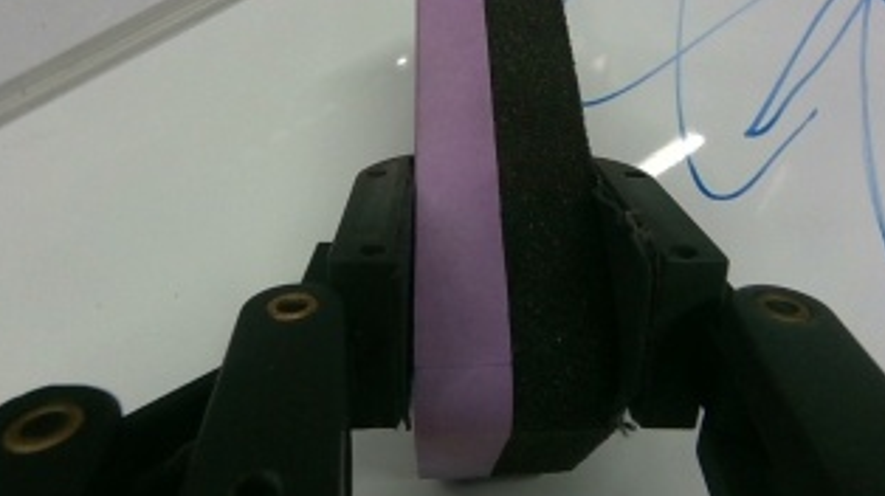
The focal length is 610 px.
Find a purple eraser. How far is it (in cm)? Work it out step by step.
Position in the image: (460, 288)
Opposite edges: (418, 197), (497, 197)
Span in pixels = 497 - 418 = 79 px
Real span ≈ 1.1 cm
Distance = focal length * real span / span in pixels = 610 * 1.1 / 79 = 8.5 cm
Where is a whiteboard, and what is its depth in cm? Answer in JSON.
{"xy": [804, 15], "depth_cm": 17.1}
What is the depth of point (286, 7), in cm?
19.8
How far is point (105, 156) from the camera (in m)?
0.175
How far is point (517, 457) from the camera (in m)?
0.087
